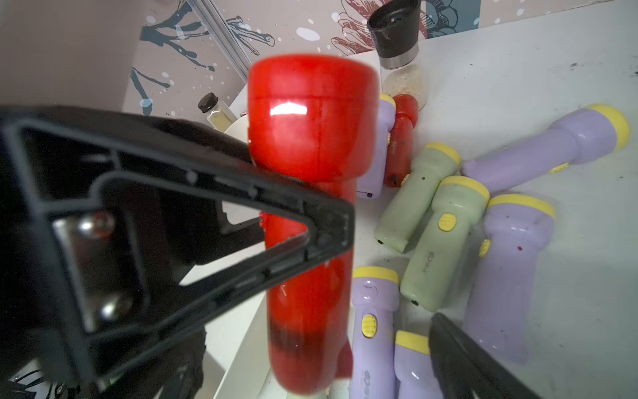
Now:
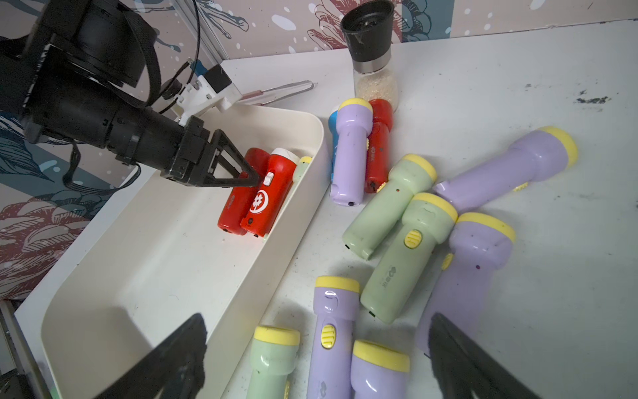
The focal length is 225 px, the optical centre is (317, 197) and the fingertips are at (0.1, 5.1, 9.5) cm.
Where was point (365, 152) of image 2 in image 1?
[386, 146]
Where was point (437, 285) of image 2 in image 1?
[478, 274]
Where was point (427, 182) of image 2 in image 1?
[453, 166]
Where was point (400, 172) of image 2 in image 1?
[422, 160]
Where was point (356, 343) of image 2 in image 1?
[398, 333]
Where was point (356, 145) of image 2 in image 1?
[378, 140]
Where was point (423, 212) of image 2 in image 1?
[454, 194]
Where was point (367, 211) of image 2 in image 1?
[395, 204]
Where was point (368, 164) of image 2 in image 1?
[389, 158]
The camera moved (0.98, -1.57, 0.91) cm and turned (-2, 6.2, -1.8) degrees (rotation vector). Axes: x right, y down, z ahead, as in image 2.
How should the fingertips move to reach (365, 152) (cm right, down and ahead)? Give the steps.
Same point in image 1: (386, 146)
Lens distortion: small
Corrected for the turn = (386, 146) rotated by (2, -6.2, 1.8) degrees = (362, 141)
Disparity in y = 141 - 152 = -11 px
Pixels from centre = 141 - 197 = -56 px
Depth = (focal length * move down - pixels from centre * move ahead) / disparity = (225 * (-1.57) - (-56) * 0.91) / (-11) = (-353.25 - (-50.96)) / (-11) = -302.29 / (-11) = 27.5 cm
Right of the camera: about 5.9 cm
Down from the camera: about -5.1 cm
Offset = (right, down, depth) - fingertips = (5.9, -5.1, 27.5) - (0.1, 5.1, 9.5) = (5.8, -10.2, 18.0) cm
Is that point where the fingertips would close? no
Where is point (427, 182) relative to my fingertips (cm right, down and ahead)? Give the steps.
Same point in image 1: (453, 166)
Lens distortion: small, but non-square pixels can throw off triangulation
Estimated depth: about 24.0 cm
Right of the camera = (x - centre x) * depth / focal length = (427 - 317) * 24.0 / 225 = 11.7 cm
Down from the camera = (y - centre y) * depth / focal length = (182 - 197) * 24.0 / 225 = -1.6 cm
Offset = (right, down, depth) - fingertips = (11.7, -1.6, 24.0) - (0.1, 5.1, 9.5) = (11.6, -6.7, 14.5) cm
Is that point where the fingertips would close? no
